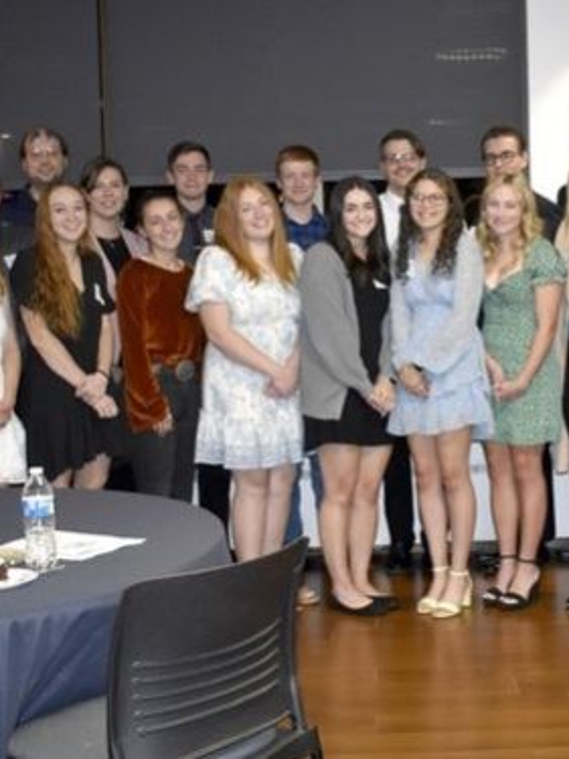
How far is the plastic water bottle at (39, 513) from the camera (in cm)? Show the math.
Edges: (36, 466), (41, 571)
True size ≈ 22.4 cm
Apparent size = √((41 - 36)² + (571 - 466)²) = 105 px
Focal length ≈ 1360 px
Distance = focal length × true size / apparent size = 1360 × 22.4 / 105 = 290.1 cm
